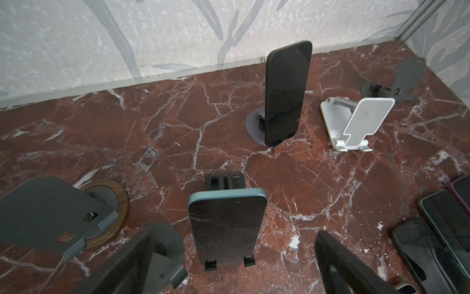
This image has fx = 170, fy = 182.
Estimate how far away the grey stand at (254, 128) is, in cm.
36.7
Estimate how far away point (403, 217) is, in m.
0.293
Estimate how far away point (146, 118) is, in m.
0.330
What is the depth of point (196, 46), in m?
0.377
